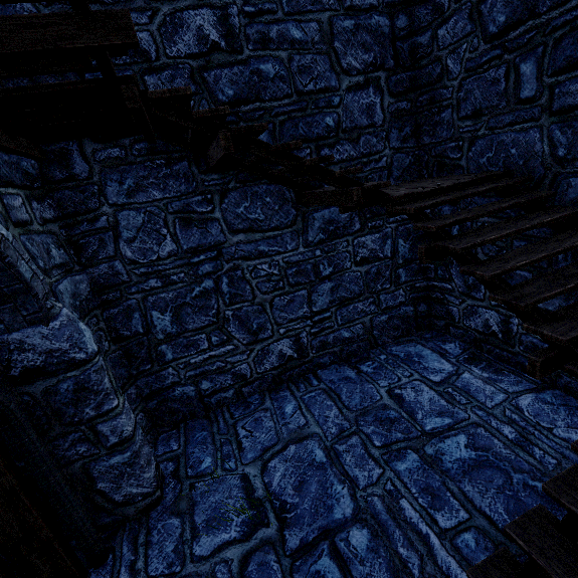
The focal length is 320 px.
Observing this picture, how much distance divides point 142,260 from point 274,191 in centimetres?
234

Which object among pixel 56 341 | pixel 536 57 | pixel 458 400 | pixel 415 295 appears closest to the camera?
pixel 56 341

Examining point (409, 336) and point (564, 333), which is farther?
point (409, 336)

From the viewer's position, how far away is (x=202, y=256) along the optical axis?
5.24m

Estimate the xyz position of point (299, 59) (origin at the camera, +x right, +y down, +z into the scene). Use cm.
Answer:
(16, -348, 496)

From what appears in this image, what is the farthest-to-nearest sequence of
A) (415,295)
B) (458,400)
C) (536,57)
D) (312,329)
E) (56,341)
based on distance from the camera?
1. (415,295)
2. (312,329)
3. (458,400)
4. (536,57)
5. (56,341)

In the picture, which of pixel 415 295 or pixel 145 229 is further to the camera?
pixel 415 295

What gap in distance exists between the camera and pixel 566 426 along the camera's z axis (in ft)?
13.2

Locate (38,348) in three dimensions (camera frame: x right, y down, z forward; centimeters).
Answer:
(-256, 61, 339)

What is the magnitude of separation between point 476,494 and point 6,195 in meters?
6.00

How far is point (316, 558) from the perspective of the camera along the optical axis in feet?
10.8

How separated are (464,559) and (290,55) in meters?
6.61

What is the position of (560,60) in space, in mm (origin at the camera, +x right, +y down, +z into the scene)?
(3048, -2555, 3538)

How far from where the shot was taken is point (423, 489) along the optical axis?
3.70m

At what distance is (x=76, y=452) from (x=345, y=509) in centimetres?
318

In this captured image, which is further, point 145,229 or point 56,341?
point 145,229

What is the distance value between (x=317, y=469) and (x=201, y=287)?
3.24m

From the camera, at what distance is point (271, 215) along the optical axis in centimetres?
541

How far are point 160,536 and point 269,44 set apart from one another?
6754mm

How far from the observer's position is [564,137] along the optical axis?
12.1 feet

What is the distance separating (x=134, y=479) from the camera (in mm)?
4076

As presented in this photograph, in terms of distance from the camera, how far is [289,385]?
20.4ft

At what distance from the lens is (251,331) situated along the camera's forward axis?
581 centimetres
